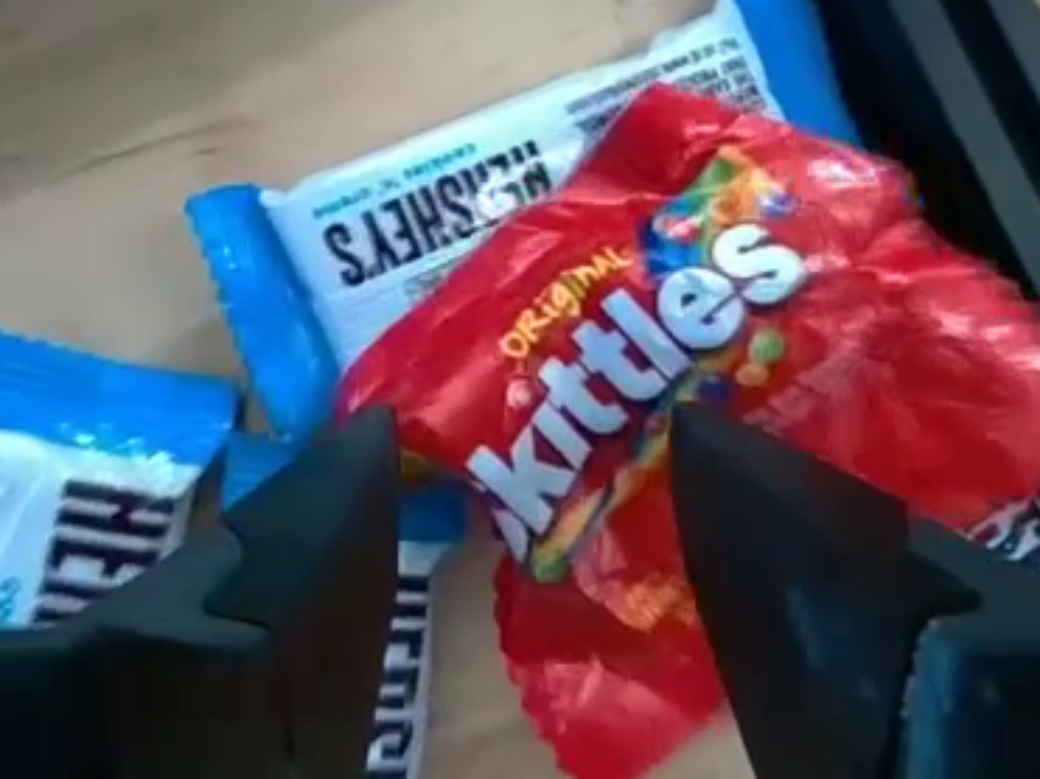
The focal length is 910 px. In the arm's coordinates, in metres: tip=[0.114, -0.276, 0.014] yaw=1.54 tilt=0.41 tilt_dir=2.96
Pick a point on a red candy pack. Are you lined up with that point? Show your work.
Red candy pack: pixel (733, 278)
Going straight down, the gripper lands at: (550, 437)
Offset right in the image: about 0.023 m
Offset up in the image: about 0.020 m
Image right, in the arm's axes = (cos(yaw), sin(yaw)) = (cos(1.54), sin(1.54)) = (0.031, 1.000)
Image up, in the arm's axes = (-sin(yaw), cos(yaw)) = (-1.000, 0.031)
Move = offset right * image right + offset up * image up = 0.023 * (0.031, 1.000) + 0.020 * (-1.000, 0.031) = (-0.019, 0.024) m
Target = tip + move = (0.114, -0.276) + (-0.019, 0.024) = (0.095, -0.252) m
Distance to move = sqrt((-0.019)^2 + 0.024^2) = 0.031 m
Lined up (within 0.02 m)? 0.031 >= 0.02, so no
